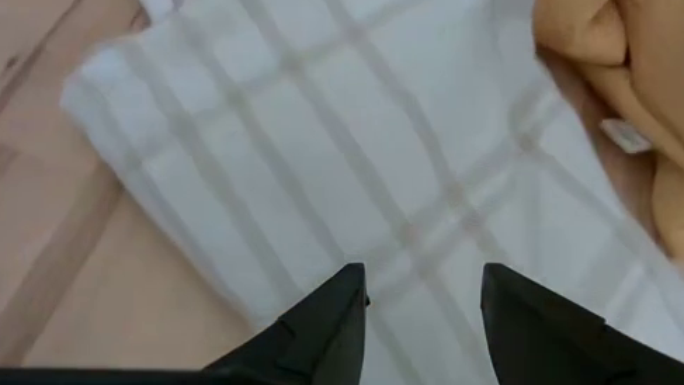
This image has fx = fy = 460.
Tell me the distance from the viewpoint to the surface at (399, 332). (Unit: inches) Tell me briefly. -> The surface at (399, 332) has a depth from the camera of 5.3 in.
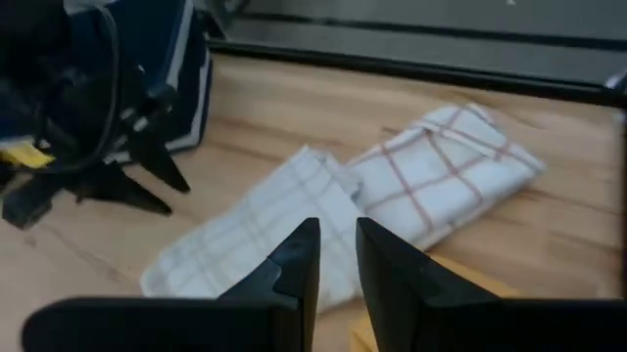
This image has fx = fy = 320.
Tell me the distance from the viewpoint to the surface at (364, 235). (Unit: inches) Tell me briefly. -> The surface at (364, 235) has a depth from the camera of 3.7 in.
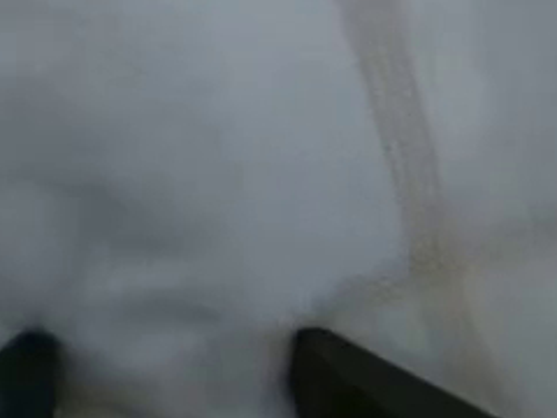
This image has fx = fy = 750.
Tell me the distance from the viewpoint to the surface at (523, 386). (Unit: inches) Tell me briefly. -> The surface at (523, 386) has a depth from the camera of 5.1 in.
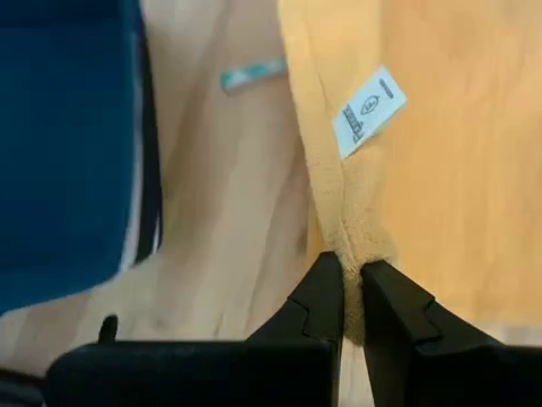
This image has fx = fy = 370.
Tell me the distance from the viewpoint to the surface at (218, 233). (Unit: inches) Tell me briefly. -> The surface at (218, 233) has a depth from the camera of 12.7 in.
